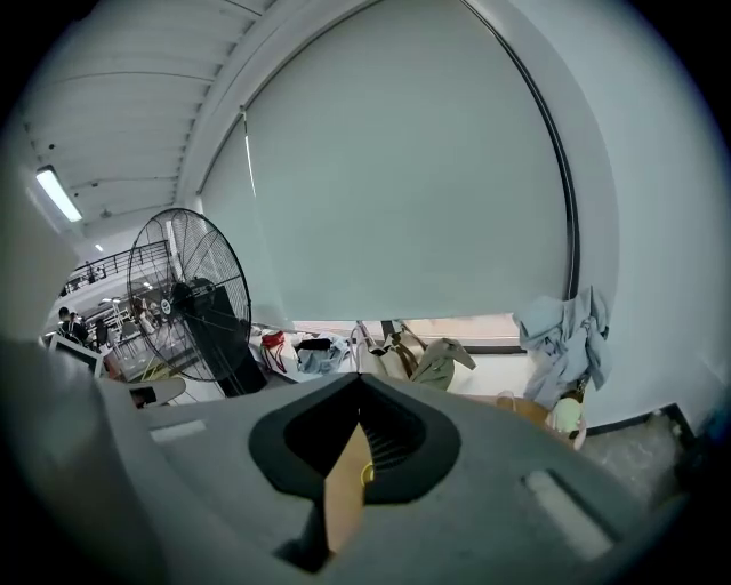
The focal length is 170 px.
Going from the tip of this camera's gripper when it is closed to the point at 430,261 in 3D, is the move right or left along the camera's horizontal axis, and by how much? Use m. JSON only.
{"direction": "right", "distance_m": 0.320}

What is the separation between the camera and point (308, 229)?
97.6cm

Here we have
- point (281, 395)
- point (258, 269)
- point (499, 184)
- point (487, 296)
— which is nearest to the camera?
point (281, 395)

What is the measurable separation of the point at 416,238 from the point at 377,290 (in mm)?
332

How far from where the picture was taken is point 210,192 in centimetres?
154.6

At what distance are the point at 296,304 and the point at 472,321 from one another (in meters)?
1.23

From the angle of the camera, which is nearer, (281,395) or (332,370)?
(281,395)

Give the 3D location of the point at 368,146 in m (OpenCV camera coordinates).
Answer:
(0.040, -0.659, 0.670)

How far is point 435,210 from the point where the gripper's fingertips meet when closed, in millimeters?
735

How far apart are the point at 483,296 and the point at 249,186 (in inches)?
68.97

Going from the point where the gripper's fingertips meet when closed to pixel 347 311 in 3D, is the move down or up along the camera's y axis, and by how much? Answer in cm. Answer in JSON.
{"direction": "down", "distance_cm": 9.0}

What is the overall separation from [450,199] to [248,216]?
4.873 feet

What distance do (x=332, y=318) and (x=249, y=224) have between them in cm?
107.6

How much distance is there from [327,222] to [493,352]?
113.9 cm

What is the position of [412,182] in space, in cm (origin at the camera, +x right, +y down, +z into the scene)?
(22.6, -45.0, 64.9)

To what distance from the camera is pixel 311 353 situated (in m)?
1.04

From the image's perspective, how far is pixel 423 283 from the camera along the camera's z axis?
0.78 metres

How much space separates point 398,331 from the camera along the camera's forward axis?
0.83 metres

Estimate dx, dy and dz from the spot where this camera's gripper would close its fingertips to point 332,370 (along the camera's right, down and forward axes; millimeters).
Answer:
(-153, 440, 849)

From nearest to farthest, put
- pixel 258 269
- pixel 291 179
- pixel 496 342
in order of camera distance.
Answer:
pixel 496 342 → pixel 291 179 → pixel 258 269

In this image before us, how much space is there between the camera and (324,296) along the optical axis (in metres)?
1.08

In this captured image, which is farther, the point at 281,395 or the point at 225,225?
the point at 225,225

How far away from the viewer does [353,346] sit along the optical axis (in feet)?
3.21

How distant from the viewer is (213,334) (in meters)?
0.68

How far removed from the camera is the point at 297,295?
119.9cm

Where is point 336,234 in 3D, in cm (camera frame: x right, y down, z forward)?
(-12.7, -28.7, 90.2)
